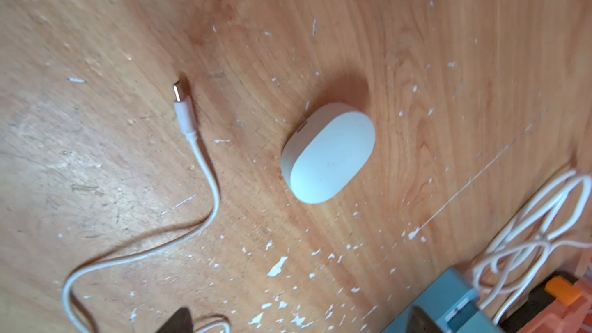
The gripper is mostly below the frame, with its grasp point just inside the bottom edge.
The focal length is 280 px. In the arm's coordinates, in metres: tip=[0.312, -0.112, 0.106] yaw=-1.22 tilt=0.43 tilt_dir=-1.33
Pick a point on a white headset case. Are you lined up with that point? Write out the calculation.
White headset case: pixel (326, 155)
Spot straight below the gripper: (234, 181)
Gap right in the image ≈ 0.048 m
Gap up in the image ≈ 0.020 m
Image right, in the arm's axes = (cos(yaw), sin(yaw)) = (cos(-1.22), sin(-1.22)) = (0.344, -0.939)
Image up, in the arm's axes = (-sin(yaw), cos(yaw)) = (0.939, 0.344)
Move = gap right · image right + gap up · image up = 0.048 · (0.344, -0.939) + 0.020 · (0.939, 0.344) = (0.035, -0.038) m
Target = tip + move = (0.312, -0.112) + (0.035, -0.038) = (0.347, -0.150) m
Length of the move = √(0.035² + (-0.038)²) = 0.052 m
Lined up (within 0.02 m)? 0.052 ≥ 0.02, so no
